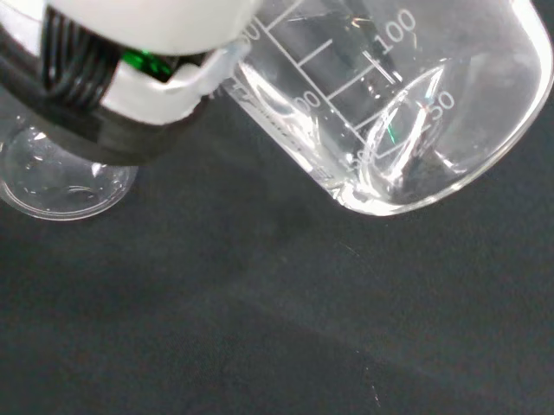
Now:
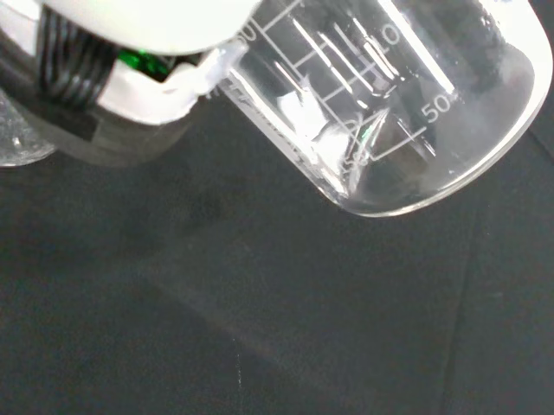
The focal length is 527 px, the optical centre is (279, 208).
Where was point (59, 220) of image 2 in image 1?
[142, 258]
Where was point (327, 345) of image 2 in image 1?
[482, 342]
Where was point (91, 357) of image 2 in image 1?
[198, 391]
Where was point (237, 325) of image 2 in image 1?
[359, 335]
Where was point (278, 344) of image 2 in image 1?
[415, 350]
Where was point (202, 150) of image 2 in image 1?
[277, 160]
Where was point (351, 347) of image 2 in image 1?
[515, 341]
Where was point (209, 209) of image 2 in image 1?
[297, 218]
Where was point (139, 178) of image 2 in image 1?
[216, 202]
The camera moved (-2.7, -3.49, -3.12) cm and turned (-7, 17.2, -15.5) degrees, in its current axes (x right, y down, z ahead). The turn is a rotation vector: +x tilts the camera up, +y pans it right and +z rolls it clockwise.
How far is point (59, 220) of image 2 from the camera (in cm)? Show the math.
In image 1: (142, 258)
Lens distortion: small
Corrected for the turn = (142, 258) rotated by (7, -17.2, 15.5) degrees = (-46, 129)
Parallax in x = -46 - 59 = -105 px
Pixels from centre = -46 - 279 = -325 px
Depth = (focal length * move right - pixels from centre * move ahead) / parallax = (527 * (-2.7) - (-325) * (-3.12)) / (-105) = (-1422.9 - 1014) / (-105) = -2436.9 / (-105) = 23.2 cm
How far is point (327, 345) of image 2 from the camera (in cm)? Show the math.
In image 1: (482, 342)
Lens distortion: small
Corrected for the turn = (482, 342) rotated by (7, -17.2, 15.5) degrees = (283, 295)
Parallax in y = 295 - 345 = -50 px
Pixels from centre = 295 - 208 = 87 px
Depth = (focal length * move down - pixels from centre * move ahead) / parallax = (527 * (-3.49) - 87 * (-3.12)) / (-50) = (-1839.23 - (-271.44)) / (-50) = -1567.79 / (-50) = 31.4 cm
